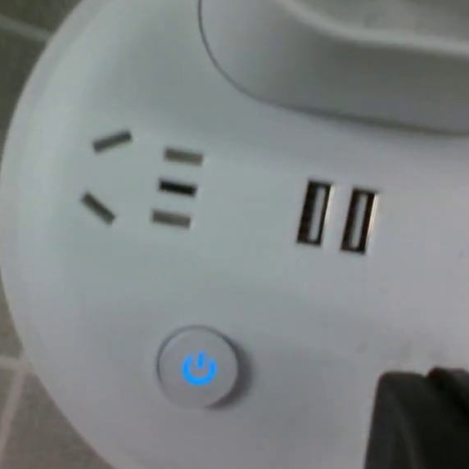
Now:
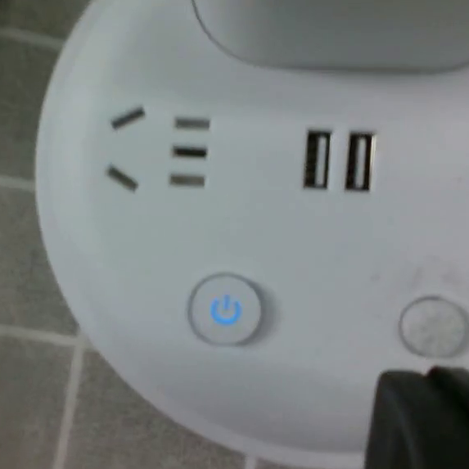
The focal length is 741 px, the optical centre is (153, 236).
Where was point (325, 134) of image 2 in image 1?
[325, 186]
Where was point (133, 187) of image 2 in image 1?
[110, 219]
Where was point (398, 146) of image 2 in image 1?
[402, 209]
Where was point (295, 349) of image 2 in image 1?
[266, 414]
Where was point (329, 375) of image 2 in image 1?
[299, 446]
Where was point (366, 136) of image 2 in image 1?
[368, 193]
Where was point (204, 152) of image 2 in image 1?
[193, 190]
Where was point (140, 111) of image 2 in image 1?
[127, 135]
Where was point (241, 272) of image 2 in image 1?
[219, 326]
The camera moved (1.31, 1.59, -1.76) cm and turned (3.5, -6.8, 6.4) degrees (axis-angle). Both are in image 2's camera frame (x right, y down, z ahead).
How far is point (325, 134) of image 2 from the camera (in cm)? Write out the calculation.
Match in image 1: (325, 186)
Lens distortion: small
Corrected for the turn = (325, 186) rotated by (-3.5, 6.8, -6.4) degrees = (415, 206)
Shift in x = 415 - 325 = 90 px
Pixels from centre = 415 - 153 = 262 px
Depth = (focal length * move right - pixels from centre * move ahead) / shift = (741 * 1.31 - 262 * (-1.76)) / 90 = (970.71 - (-461.12)) / 90 = 1431.83 / 90 = 15.9 cm
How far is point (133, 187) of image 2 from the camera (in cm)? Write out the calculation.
Match in image 1: (110, 219)
Lens distortion: small
Corrected for the turn = (110, 219) rotated by (-3.5, 6.8, -6.4) degrees = (199, 264)
Shift in y = 264 - 187 = 77 px
Pixels from centre = 264 - 236 = 28 px
Depth = (focal length * move down - pixels from centre * move ahead) / shift = (741 * 1.59 - 28 * (-1.76)) / 77 = (1178.19 - (-49.28)) / 77 = 1227.47 / 77 = 15.9 cm
